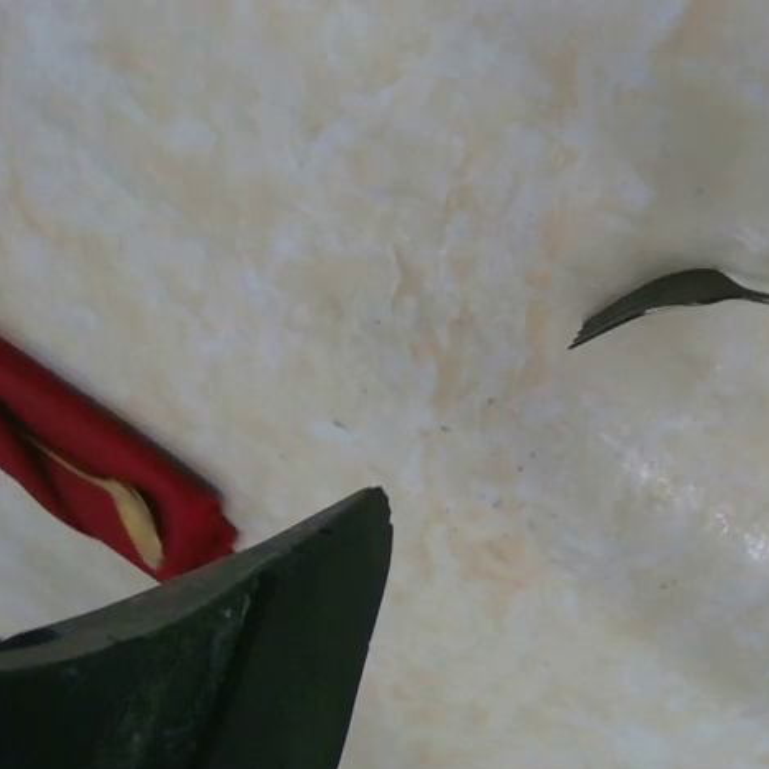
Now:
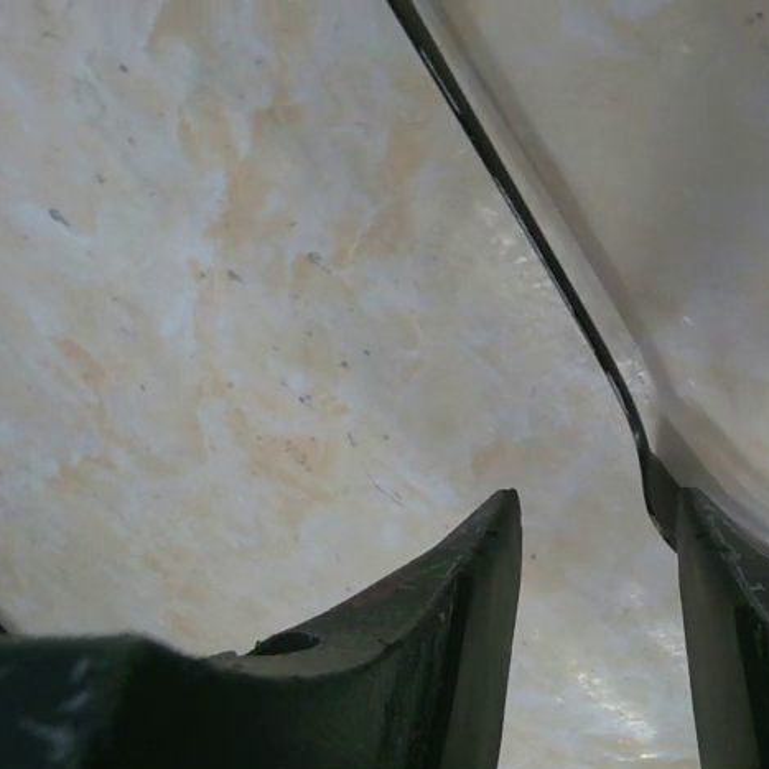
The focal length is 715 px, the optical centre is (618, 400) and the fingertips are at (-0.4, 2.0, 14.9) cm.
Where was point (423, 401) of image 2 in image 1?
[573, 479]
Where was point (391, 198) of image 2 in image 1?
[532, 347]
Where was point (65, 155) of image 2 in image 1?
[344, 383]
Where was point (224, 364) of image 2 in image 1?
[442, 495]
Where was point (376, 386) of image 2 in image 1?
[542, 477]
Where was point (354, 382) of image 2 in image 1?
[528, 480]
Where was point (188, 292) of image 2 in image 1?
[417, 450]
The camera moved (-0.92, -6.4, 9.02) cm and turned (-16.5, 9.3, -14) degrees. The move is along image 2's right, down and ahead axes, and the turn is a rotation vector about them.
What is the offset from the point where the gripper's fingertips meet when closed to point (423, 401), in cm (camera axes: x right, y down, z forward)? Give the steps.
In image 1: (573, 479)
Lens distortion: small
Corrected for the turn = (573, 479) rotated by (16.5, -9.3, 14) degrees = (460, 244)
Parallax in y = 244 - 401 = -157 px
Pixels from centre = 244 - 400 = -156 px
Depth = (focal length × move down - pixels from centre × move ahead) / parallax = (715 × (-6.4) - (-156) × 9.02) / (-157) = (-4576 - (-1407.12)) / (-157) = -3168.88 / (-157) = 20.2 cm
Right of the camera = (x - centre x) × depth / focal length = (423 - 618) × 20.2 / 715 = -5.5 cm
Down from the camera = (y - centre y) × depth / focal length = (401 - 400) × 20.2 / 715 = 0.0 cm
From the fingertips = (right, down, depth) - fingertips = (-5.5, 0.0, 20.2) - (-0.4, 2.0, 14.9) = (-5.1, -2.0, 5.3) cm
Between the fingers? no
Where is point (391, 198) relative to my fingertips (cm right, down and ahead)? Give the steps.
In image 1: (532, 347)
Lens distortion: small
Corrected for the turn = (532, 347) rotated by (16.5, -9.3, 14) degrees = (445, 88)
Parallax in y = 88 - 198 = -110 px
Pixels from centre = 88 - 400 = -312 px
Depth = (focal length × move down - pixels from centre × move ahead) / parallax = (715 × (-6.4) - (-312) × 9.02) / (-110) = (-4576 - (-2814.24)) / (-110) = -1761.76 / (-110) = 16.0 cm
Right of the camera = (x - centre x) × depth / focal length = (391 - 618) × 16.0 / 715 = -5.1 cm
Down from the camera = (y - centre y) × depth / focal length = (198 - 400) × 16.0 / 715 = -4.5 cm
From the fingertips = (right, down, depth) - fingertips = (-5.1, -4.5, 16.0) - (-0.4, 2.0, 14.9) = (-4.7, -6.5, 1.1) cm
Between the fingers? no
